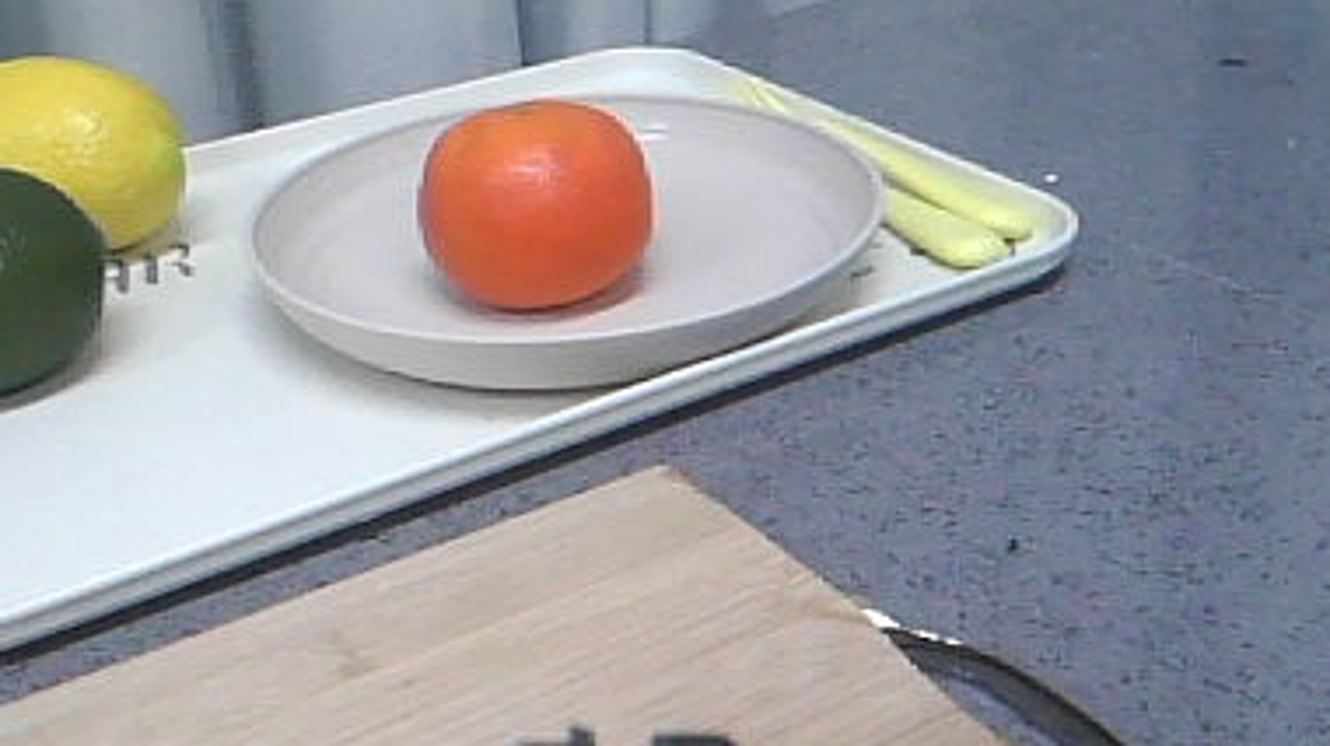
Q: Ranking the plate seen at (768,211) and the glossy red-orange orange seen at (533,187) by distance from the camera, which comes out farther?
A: the plate
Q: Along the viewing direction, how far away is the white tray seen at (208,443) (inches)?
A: 18.3in
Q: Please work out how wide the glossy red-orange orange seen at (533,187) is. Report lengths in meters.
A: 0.067m
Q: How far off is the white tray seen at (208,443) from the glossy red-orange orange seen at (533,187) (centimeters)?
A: 11.4cm
